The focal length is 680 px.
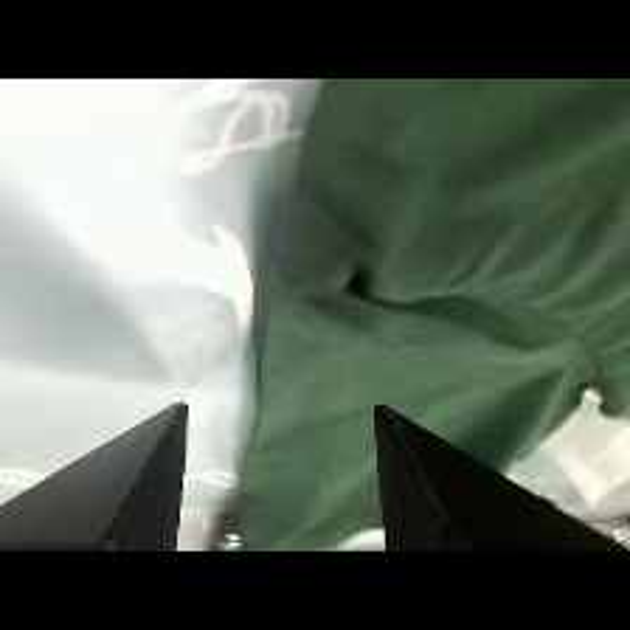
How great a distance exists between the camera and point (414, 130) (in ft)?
0.490

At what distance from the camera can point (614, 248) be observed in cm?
23.2

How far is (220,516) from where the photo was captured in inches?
10.37

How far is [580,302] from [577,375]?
6.7 centimetres

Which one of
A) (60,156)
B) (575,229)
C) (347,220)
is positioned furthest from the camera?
(575,229)

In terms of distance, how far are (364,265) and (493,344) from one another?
0.297 feet

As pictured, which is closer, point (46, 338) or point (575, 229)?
point (46, 338)

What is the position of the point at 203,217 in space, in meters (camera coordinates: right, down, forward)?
(-0.019, -0.022, 0.140)

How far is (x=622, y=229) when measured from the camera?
0.223 metres

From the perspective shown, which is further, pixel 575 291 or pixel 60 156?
pixel 575 291

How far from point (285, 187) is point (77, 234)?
0.044 m

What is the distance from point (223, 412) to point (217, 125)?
0.333 ft

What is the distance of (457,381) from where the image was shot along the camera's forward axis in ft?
0.852

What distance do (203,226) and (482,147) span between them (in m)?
0.072

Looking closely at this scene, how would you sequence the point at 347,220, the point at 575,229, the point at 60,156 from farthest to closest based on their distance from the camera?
the point at 575,229 → the point at 347,220 → the point at 60,156

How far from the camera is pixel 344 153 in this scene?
145 mm

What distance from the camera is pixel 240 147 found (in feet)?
0.427

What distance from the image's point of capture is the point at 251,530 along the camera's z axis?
0.286 meters

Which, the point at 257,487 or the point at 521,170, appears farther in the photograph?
the point at 257,487

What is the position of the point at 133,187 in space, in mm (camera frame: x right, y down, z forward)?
(-30, -26, 126)

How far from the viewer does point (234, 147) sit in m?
0.129

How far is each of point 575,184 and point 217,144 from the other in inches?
4.52

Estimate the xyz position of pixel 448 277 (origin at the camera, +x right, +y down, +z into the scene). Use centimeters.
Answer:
(4.6, -1.4, 20.0)
